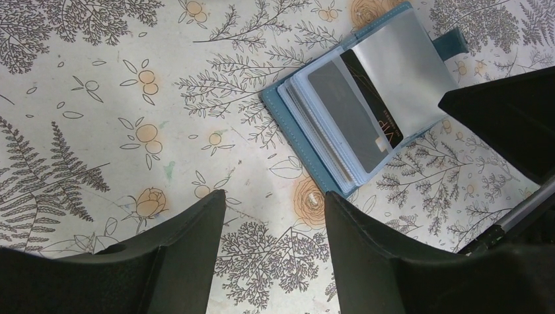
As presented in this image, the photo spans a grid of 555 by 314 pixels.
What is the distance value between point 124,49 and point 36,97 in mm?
56

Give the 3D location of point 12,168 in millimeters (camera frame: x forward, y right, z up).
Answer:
(154, -144, -6)

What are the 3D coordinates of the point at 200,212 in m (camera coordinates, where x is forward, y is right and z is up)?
(0.108, -0.029, -0.021)

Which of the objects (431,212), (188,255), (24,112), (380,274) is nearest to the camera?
(380,274)

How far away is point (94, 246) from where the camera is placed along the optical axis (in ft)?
0.537

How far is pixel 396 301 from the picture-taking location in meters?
0.060

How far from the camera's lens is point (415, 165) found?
256 mm

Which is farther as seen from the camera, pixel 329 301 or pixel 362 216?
pixel 329 301

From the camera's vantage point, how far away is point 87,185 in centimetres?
16.6

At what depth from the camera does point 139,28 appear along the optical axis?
185 millimetres

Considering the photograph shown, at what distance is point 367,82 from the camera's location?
0.224m

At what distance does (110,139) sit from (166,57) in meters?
0.064

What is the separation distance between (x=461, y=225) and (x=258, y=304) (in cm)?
20.7

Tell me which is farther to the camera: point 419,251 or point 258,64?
point 258,64

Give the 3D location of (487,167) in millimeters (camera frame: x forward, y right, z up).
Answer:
(290, 218, -11)

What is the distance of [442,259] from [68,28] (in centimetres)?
21.9

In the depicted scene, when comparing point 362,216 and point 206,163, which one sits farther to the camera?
point 206,163

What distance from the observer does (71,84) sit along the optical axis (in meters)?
0.168

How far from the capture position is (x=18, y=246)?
152 millimetres

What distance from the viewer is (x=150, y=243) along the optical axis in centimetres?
7.9

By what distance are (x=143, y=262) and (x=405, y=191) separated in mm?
236

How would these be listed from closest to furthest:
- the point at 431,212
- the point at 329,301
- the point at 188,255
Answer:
the point at 188,255 < the point at 329,301 < the point at 431,212

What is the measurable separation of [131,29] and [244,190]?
0.129m
